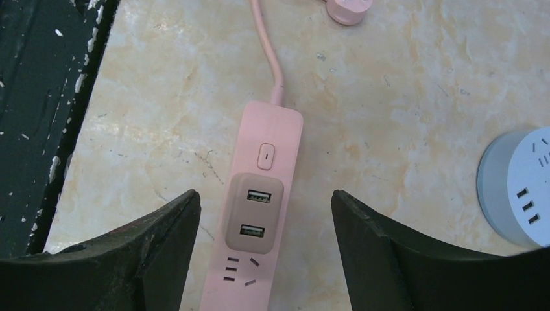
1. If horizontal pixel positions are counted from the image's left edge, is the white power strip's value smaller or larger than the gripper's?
Larger.
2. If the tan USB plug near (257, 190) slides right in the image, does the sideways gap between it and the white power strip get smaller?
Yes.
